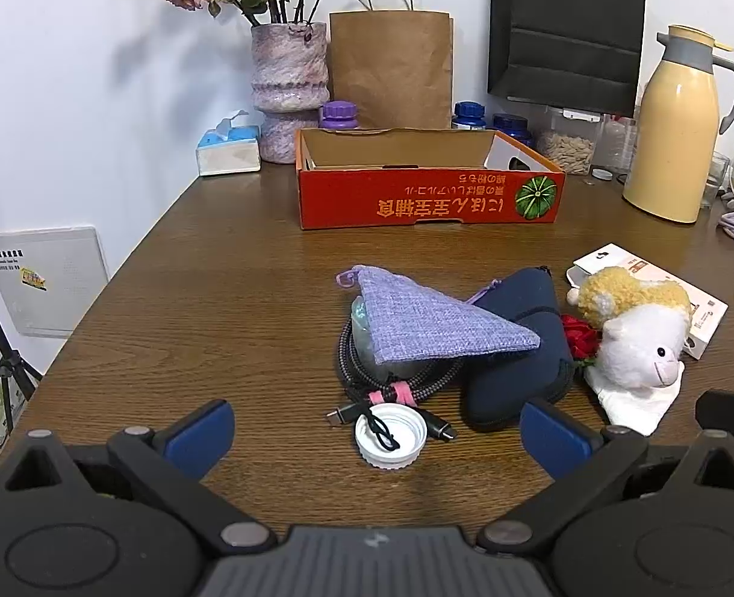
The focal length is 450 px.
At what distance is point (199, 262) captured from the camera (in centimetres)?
44.0

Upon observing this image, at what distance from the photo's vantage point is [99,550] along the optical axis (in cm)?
4.6

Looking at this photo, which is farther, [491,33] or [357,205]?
[491,33]

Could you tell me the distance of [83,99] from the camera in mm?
729

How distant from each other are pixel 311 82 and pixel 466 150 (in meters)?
0.274

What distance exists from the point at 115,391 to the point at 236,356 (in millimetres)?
97

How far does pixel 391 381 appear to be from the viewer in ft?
0.900

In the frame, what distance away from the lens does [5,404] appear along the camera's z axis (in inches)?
26.98

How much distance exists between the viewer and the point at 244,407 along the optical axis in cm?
28.0

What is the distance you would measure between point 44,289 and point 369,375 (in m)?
1.093

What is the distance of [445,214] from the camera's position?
512 mm

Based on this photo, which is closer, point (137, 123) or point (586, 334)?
point (586, 334)

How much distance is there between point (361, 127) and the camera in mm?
736

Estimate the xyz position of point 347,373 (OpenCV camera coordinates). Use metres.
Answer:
(-0.013, 0.049, 0.290)

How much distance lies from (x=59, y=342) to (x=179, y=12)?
0.940m

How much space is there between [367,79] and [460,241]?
377 mm

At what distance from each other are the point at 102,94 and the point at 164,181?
0.780 feet

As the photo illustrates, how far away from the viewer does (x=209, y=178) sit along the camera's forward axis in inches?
26.45

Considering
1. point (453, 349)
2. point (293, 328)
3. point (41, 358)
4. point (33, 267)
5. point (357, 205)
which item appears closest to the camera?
point (453, 349)

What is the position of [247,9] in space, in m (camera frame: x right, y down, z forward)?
(-0.188, -0.443, 0.572)

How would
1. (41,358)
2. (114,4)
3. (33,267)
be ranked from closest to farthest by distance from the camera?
1. (114,4)
2. (33,267)
3. (41,358)

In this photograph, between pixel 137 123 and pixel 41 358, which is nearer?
pixel 137 123

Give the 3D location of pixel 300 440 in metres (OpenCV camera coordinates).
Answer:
(-0.040, 0.085, 0.260)
